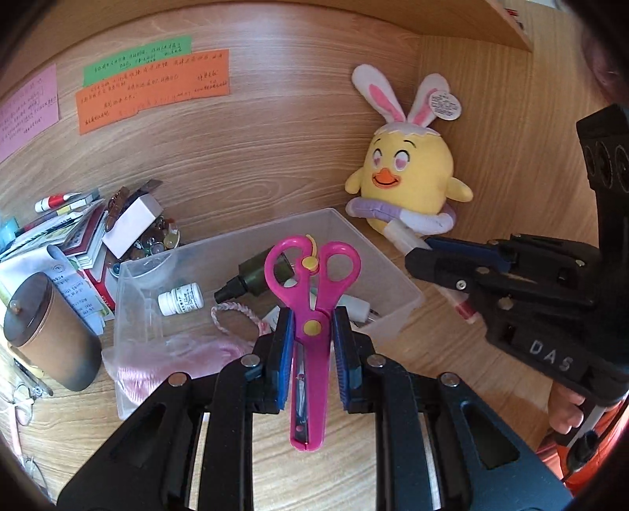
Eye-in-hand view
What is the depth value of the yellow plush chick near 409,181? I need it in cm. No need to be exact.
About 29 cm.
Say whether the white bottle near 181,300 is located less than 50 cm from the camera that shot this.
Yes.
For this image, is the camera closer to pixel 197,239 or not, when compared with the dark green bottle near 252,275?
No.
For my depth test, please say which of pixel 419,212 and the tube near 401,236 is the farther object.
Pixel 419,212.
Tell me how far into the scene pixel 447,256 sits, measured from the camera. I need it in cm. No need to be exact.
About 12 cm.
Checking: how far is the dark green bottle near 252,275 from the tube near 401,236? I need it in cm. No need to be exact.
About 17 cm.
